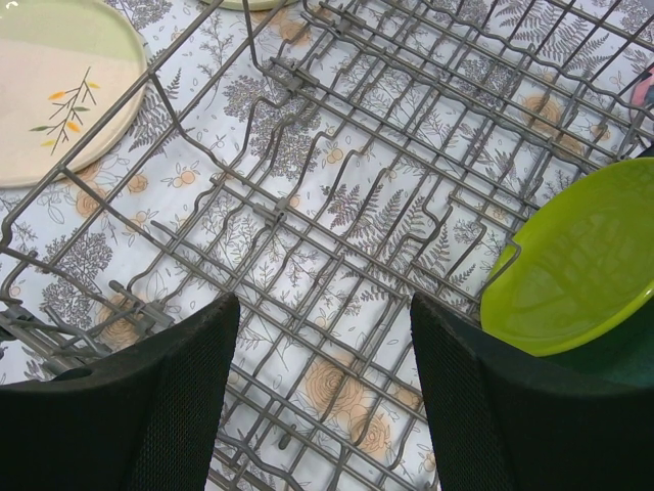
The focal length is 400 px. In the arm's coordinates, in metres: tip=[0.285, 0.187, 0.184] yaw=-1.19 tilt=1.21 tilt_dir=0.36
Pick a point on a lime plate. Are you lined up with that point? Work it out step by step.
Lime plate: at (577, 266)
Going straight down, the gripper lands at: (317, 346)
Error right in the image ≈ 0.177 m
Error up in the image ≈ 0.047 m
Image right, in the arm's axes = (cos(yaw), sin(yaw)) = (cos(-1.19), sin(-1.19)) = (0.372, -0.928)
Image up, in the arm's axes = (-sin(yaw), cos(yaw)) = (0.928, 0.372)
Move = error right × image right + error up × image up = 0.177 × (0.372, -0.928) + 0.047 × (0.928, 0.372) = (0.109, -0.147) m
Target = tip + move = (0.285, 0.187) + (0.109, -0.147) = (0.394, 0.040) m
Distance to move = √(0.109² + (-0.147)²) = 0.183 m
Lined up (within 0.02 m)? 0.183 ≥ 0.02, so no
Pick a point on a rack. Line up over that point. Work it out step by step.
Rack: at (338, 206)
Going straight down, the gripper lands at: (317, 346)
Error right in the image ≈ 0.018 m
Error up in the image ≈ 0.117 m
Image right, in the arm's axes = (cos(yaw), sin(yaw)) = (cos(-1.19), sin(-1.19)) = (0.372, -0.928)
Image up, in the arm's axes = (-sin(yaw), cos(yaw)) = (0.928, 0.372)
Move = error right × image right + error up × image up = 0.018 × (0.372, -0.928) + 0.117 × (0.928, 0.372) = (0.115, 0.027) m
Target = tip + move = (0.285, 0.187) + (0.115, 0.027) = (0.400, 0.214) m
Distance to move = √(0.115² + 0.027²) = 0.118 m
Lined up to begin with (within 0.02 m)? 0.118 ≥ 0.02, so no
